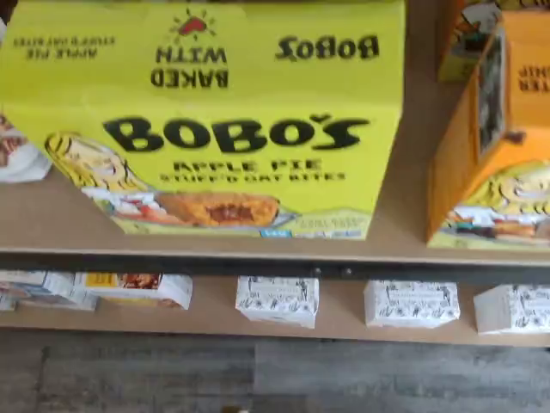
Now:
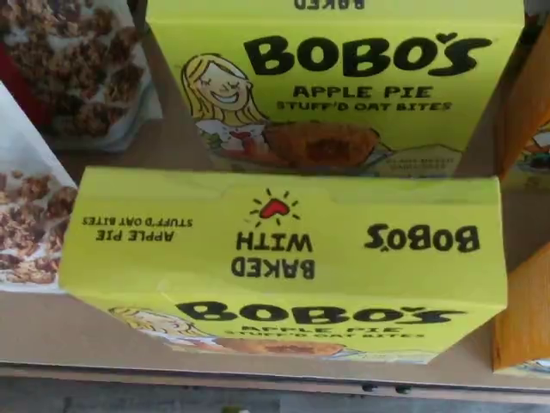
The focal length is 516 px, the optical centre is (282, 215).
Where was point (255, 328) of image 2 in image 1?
[186, 165]
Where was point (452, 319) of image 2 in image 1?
[361, 136]
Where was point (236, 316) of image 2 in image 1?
[162, 140]
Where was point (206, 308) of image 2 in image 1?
[131, 128]
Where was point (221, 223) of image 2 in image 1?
[142, 40]
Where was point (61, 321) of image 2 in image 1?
[16, 208]
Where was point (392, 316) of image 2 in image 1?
[305, 133]
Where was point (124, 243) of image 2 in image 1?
[51, 61]
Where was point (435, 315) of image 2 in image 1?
[343, 129]
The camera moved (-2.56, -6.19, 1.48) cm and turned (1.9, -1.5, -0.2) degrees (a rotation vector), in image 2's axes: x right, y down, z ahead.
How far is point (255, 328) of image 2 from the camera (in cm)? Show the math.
Same point in image 1: (186, 165)
Lens distortion: small
Without the rotation = (186, 165) rotated by (-1.9, 1.5, 0.2) degrees = (200, 182)
Shift in y = 182 - 328 = -146 px
Pixels from centre = 182 - 215 = -33 px
Depth = (focal length · move down - pixels from centre · move ahead) / shift = (516 · (-6.19) - (-33) · 1.48) / (-146) = (-3194.04 - (-48.84)) / (-146) = -3145.2 / (-146) = 21.5 cm
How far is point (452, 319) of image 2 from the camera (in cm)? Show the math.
Same point in image 1: (361, 136)
Lens distortion: small
Without the rotation = (361, 136) rotated by (-1.9, 1.5, 0.2) degrees = (375, 153)
Shift in y = 153 - 319 = -166 px
Pixels from centre = 153 - 215 = -62 px
Depth = (focal length · move down - pixels from centre · move ahead) / shift = (516 · (-6.19) - (-62) · 1.48) / (-166) = (-3194.04 - (-91.76)) / (-166) = -3102.28 / (-166) = 18.7 cm
